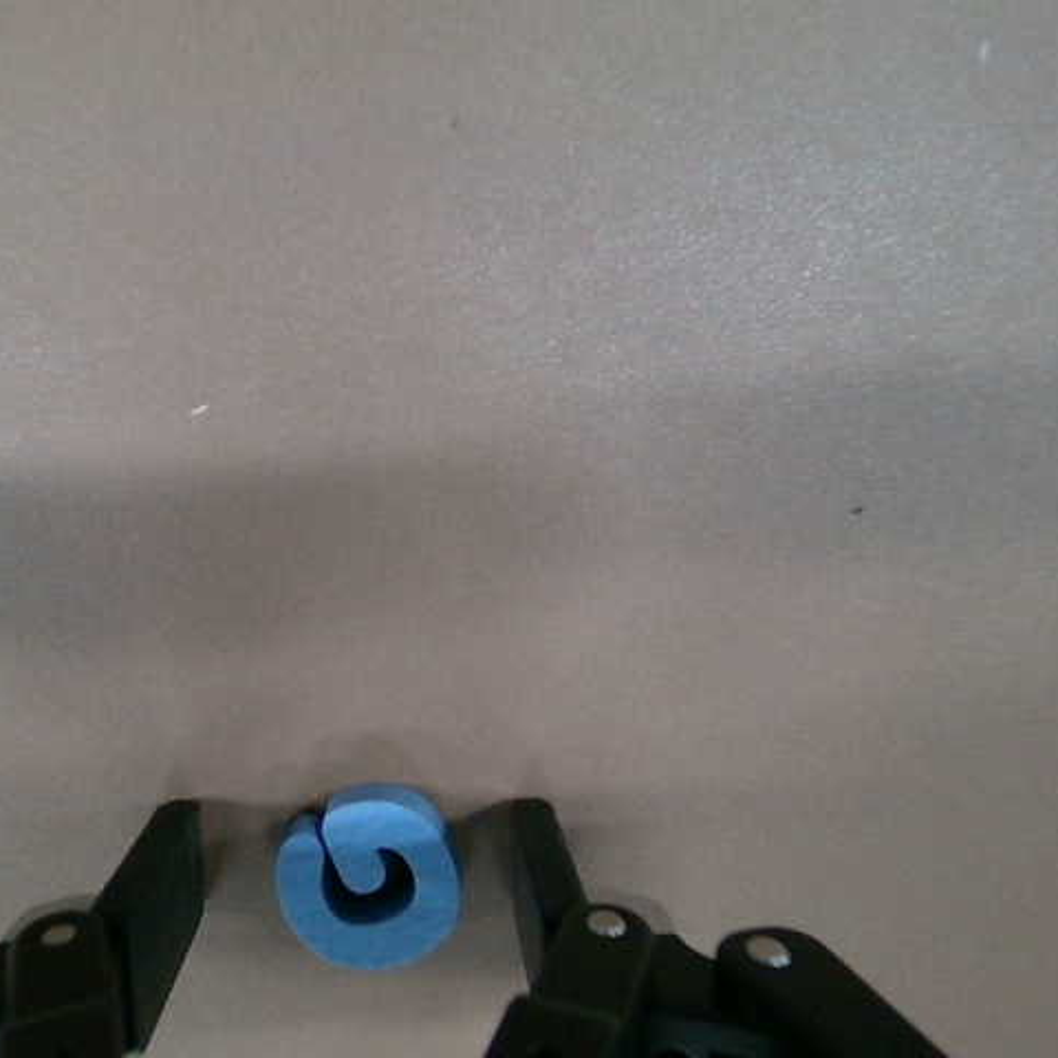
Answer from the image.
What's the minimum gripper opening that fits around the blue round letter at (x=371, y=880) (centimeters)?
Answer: 3.1 cm
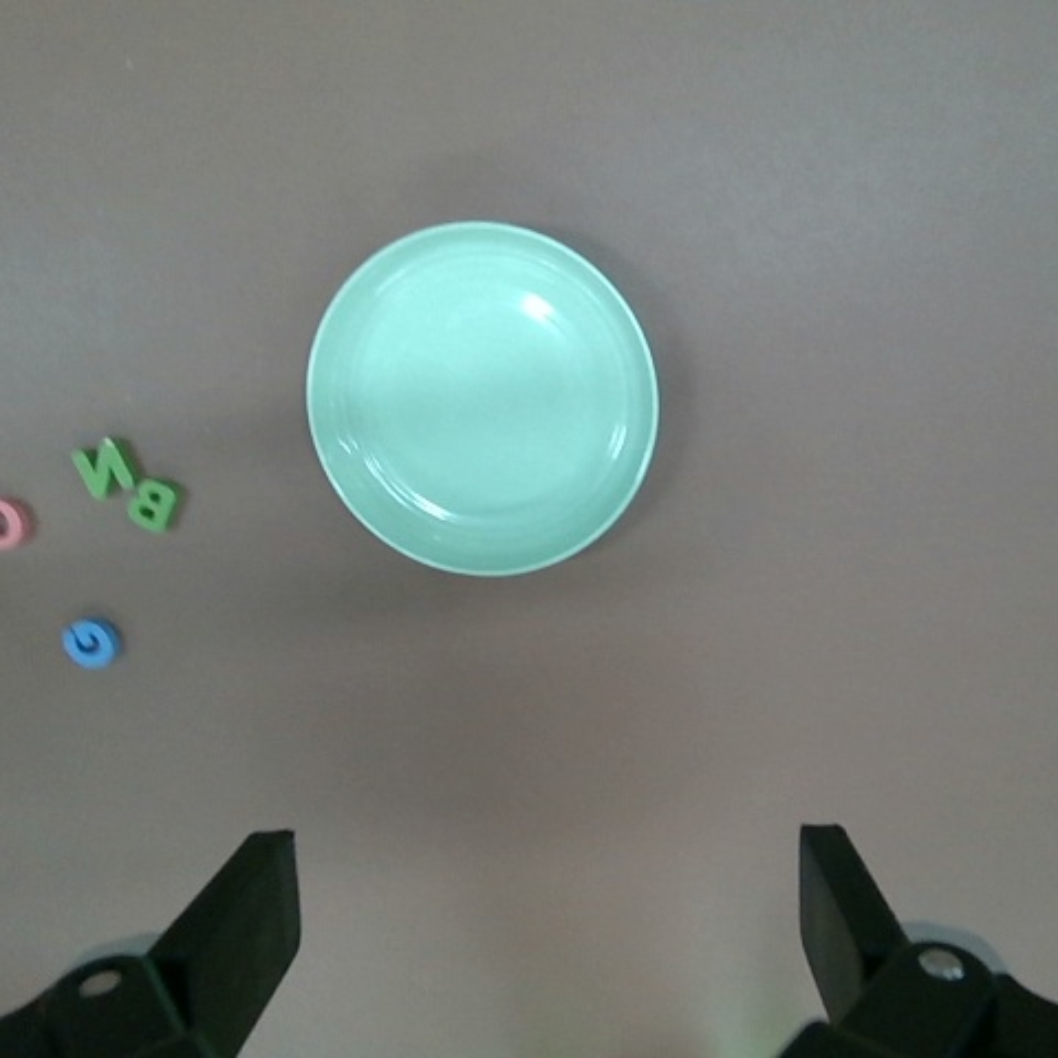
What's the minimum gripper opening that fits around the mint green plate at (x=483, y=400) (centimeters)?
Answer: 19.7 cm
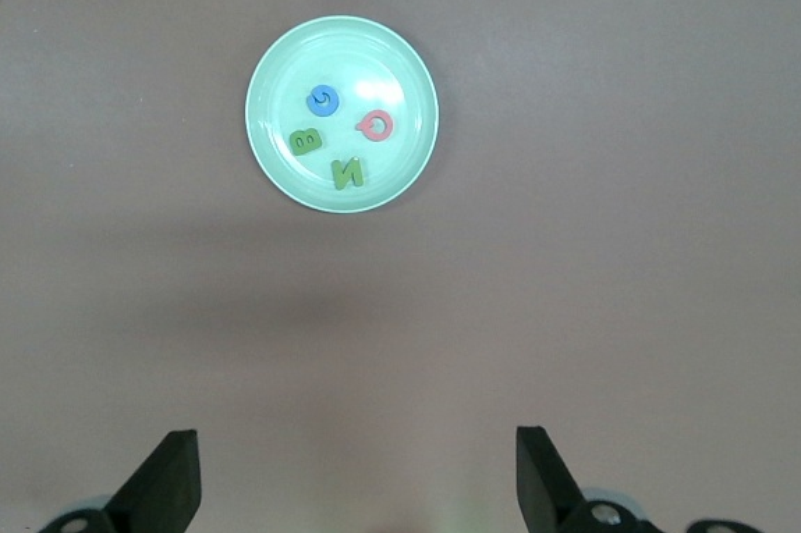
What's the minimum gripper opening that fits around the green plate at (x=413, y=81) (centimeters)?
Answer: 19.8 cm
